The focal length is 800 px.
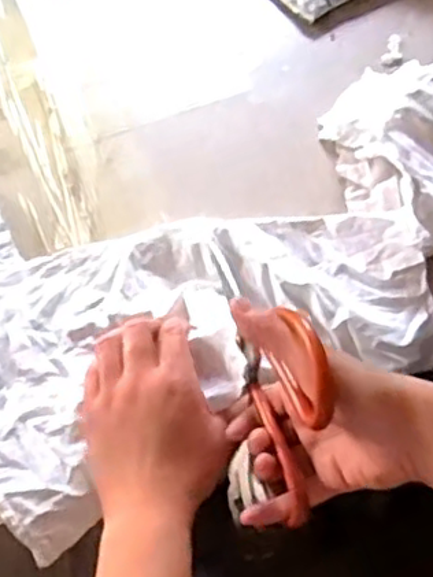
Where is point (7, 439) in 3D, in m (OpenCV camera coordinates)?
(-0.139, 0.101, 0.555)

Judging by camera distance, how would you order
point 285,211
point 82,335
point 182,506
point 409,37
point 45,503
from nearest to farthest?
point 182,506 < point 45,503 < point 82,335 < point 285,211 < point 409,37

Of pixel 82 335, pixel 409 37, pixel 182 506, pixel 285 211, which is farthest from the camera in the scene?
pixel 409 37

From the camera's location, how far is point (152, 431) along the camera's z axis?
50.2 centimetres

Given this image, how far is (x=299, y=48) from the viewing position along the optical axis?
744 millimetres

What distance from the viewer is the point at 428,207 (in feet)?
1.999

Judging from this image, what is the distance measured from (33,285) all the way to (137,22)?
299mm

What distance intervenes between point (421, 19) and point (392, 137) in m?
0.214

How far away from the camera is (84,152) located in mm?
686

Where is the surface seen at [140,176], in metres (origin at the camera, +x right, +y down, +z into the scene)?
(-0.062, -0.093, 0.672)

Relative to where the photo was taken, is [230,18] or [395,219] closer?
[395,219]

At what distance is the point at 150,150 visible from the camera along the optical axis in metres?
0.686

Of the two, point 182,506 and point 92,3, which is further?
point 92,3

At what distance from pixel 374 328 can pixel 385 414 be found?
0.182 meters

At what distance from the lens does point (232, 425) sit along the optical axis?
1.687 ft

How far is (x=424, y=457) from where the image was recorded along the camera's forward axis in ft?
1.362

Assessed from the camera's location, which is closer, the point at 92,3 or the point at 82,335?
the point at 82,335

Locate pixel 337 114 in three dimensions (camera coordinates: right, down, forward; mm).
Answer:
(106, -152, 690)

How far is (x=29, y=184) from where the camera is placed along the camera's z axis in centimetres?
66.8

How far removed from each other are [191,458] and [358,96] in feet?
1.167

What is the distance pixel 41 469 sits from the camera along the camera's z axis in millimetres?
547

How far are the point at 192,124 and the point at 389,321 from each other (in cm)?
24.9

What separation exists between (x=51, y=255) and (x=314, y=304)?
0.668 feet
